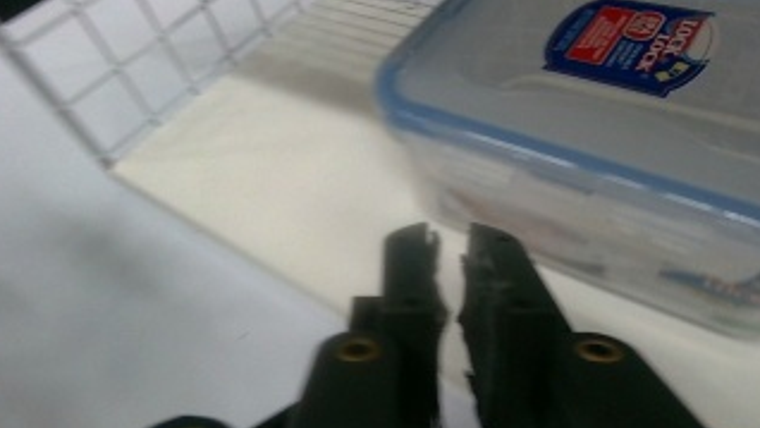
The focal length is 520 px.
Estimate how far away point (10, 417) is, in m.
0.173
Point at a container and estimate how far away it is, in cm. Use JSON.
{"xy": [644, 108], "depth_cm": 11.7}
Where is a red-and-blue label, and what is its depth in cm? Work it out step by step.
Location: (627, 44)
Edge pixels: (556, 33), (709, 58)
Span in pixels = √((709 − 556)² + (58 − 33)²) = 155 px
True span ≈ 3.8 cm
Distance from the camera = focal length × true span ÷ span in pixels = 520 × 3.8 ÷ 155 = 12.7 cm
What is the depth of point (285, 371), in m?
0.166
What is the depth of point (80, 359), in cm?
18.3
